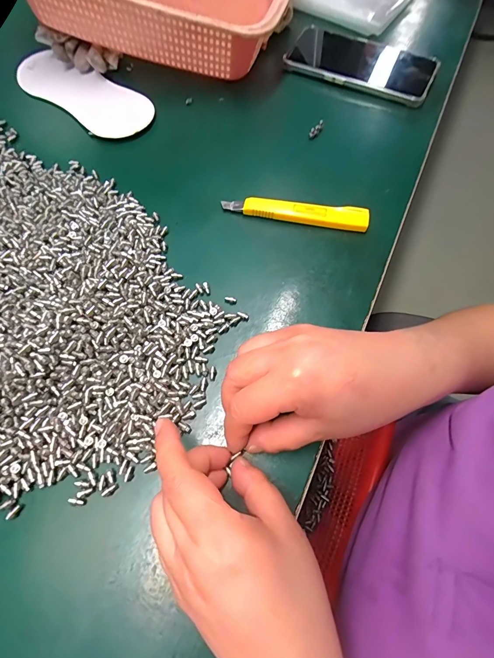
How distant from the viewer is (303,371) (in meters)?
0.179

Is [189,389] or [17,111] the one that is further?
[17,111]

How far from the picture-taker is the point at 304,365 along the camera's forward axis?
0.594 feet

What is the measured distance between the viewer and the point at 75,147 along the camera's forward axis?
0.347m

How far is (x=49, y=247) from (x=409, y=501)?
337 mm

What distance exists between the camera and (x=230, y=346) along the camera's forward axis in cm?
26.3

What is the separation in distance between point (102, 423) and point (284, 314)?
0.528 ft

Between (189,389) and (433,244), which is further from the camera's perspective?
(433,244)

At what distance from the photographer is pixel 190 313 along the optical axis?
0.879 ft

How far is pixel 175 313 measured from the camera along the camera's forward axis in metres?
0.269

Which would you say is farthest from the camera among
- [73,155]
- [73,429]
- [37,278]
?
[73,155]

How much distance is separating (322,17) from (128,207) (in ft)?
1.246

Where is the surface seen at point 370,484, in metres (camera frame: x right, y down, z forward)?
(0.119, 0.150, 0.317)

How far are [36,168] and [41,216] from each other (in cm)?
7.7

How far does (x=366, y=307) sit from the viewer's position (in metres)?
0.274

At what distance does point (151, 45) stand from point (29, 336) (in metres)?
0.337

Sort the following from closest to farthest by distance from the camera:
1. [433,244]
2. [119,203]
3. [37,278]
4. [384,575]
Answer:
[384,575] < [37,278] < [119,203] < [433,244]

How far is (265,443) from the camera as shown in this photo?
8.41 inches

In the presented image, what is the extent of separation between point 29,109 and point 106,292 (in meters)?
0.285

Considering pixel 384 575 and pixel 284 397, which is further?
pixel 384 575

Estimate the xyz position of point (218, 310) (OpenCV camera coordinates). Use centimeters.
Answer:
(-2.3, -1.5, 26.7)

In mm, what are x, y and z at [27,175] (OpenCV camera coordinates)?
(-221, -155, 331)

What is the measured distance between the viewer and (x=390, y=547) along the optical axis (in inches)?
8.29
